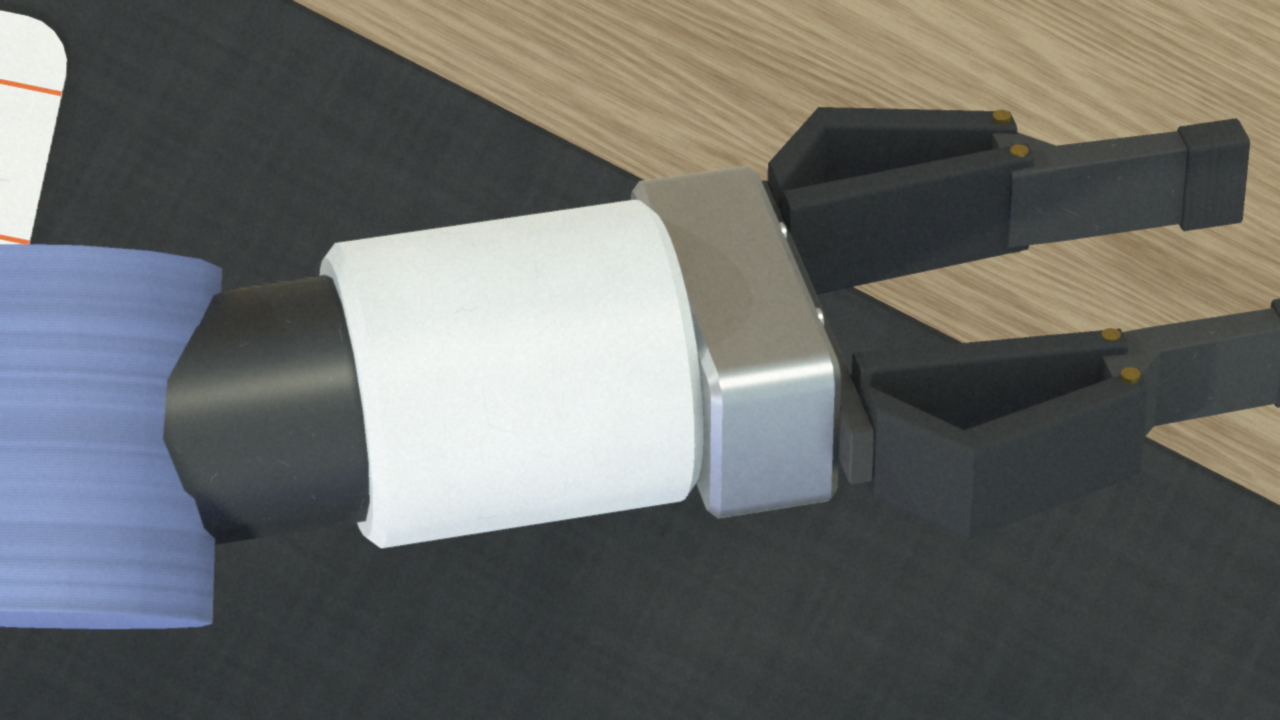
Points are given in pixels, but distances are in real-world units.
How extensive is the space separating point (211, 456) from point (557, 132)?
1.094m

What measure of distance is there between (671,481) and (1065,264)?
1077mm

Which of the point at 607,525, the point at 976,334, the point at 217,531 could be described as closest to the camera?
the point at 217,531

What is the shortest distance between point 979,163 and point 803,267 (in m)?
0.055

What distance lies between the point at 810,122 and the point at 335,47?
0.714 feet

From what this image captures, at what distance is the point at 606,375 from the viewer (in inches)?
44.99

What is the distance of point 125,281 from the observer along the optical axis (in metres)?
1.127

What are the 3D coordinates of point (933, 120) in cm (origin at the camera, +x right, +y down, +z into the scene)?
(7.3, -6.0, 123.0)

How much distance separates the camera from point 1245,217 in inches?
87.62

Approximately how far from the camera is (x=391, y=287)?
44.99 inches

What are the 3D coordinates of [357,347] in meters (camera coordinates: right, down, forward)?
(-0.065, -0.003, 1.137)

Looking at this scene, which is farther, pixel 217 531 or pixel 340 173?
pixel 340 173

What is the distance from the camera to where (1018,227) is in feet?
4.027

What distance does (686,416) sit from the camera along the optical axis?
1.150 metres

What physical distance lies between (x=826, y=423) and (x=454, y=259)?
95 millimetres

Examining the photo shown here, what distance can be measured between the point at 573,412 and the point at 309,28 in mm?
292

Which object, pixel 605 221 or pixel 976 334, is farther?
pixel 976 334

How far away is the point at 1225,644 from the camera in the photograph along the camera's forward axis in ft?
4.568

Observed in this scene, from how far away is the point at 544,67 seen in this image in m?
2.223

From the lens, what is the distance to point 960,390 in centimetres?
116.1

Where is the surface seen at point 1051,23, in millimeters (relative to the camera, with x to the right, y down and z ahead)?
(186, -152, 2232)

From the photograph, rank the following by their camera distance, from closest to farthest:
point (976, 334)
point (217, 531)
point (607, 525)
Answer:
point (217, 531), point (607, 525), point (976, 334)
